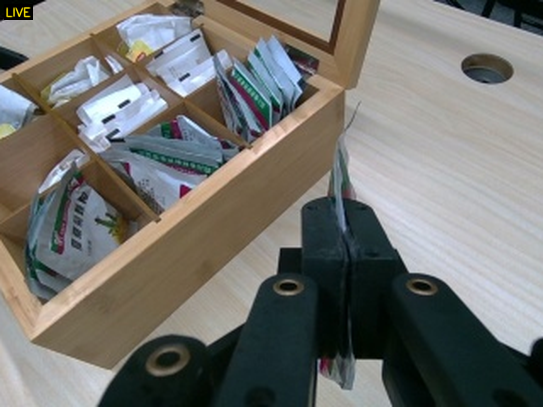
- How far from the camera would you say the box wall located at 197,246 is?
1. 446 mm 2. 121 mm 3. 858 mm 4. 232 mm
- 4
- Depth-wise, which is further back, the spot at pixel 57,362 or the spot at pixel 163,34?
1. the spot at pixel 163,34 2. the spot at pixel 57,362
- 1
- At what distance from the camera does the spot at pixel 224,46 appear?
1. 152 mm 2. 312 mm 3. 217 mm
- 2
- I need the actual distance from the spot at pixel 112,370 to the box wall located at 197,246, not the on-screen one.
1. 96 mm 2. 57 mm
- 1
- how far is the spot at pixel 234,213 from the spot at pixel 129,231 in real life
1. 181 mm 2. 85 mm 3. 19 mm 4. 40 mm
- 2
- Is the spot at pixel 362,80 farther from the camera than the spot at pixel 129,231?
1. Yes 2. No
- 1
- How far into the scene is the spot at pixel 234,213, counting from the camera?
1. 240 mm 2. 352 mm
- 1
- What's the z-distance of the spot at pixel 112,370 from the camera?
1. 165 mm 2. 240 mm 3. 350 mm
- 2
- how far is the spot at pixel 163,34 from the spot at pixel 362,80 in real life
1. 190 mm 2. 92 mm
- 1
